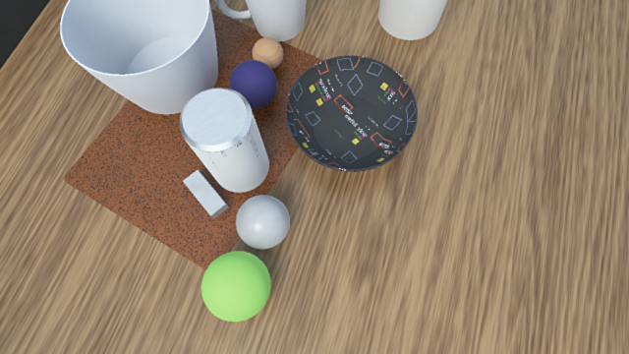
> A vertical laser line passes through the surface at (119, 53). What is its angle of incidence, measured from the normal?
approximately 78°
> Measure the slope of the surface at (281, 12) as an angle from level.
approximately 85°
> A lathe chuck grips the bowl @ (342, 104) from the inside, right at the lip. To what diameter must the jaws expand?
approximately 14.7 centimeters
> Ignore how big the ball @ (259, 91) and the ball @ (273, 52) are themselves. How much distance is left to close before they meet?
approximately 0.6 centimeters
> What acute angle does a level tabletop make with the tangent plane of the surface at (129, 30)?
approximately 79°
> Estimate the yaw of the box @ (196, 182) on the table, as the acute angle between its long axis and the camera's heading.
approximately 37°
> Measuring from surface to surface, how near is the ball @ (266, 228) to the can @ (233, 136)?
approximately 2.0 centimeters
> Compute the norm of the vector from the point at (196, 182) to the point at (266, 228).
approximately 11.5 centimeters
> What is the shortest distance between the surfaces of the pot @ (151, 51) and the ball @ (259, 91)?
approximately 2.5 centimeters
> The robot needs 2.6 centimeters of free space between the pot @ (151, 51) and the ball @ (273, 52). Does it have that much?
yes
